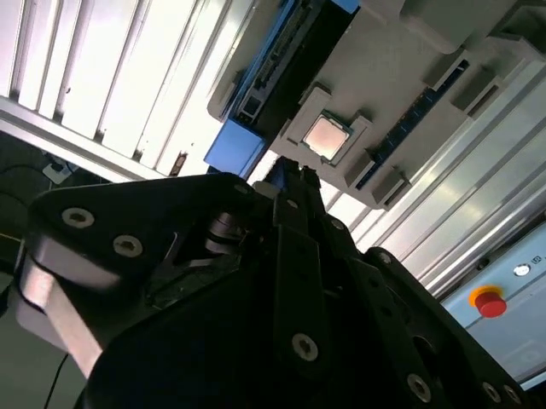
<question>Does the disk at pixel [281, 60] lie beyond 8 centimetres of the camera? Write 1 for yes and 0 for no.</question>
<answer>1</answer>
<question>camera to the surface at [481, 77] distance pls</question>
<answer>27.8 centimetres.</answer>
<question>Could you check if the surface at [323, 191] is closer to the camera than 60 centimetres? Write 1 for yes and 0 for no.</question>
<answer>1</answer>
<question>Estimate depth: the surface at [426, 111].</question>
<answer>27.9 centimetres.</answer>
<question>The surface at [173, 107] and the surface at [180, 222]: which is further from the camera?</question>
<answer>The surface at [173, 107].</answer>
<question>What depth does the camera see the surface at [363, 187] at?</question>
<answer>31.9 centimetres.</answer>
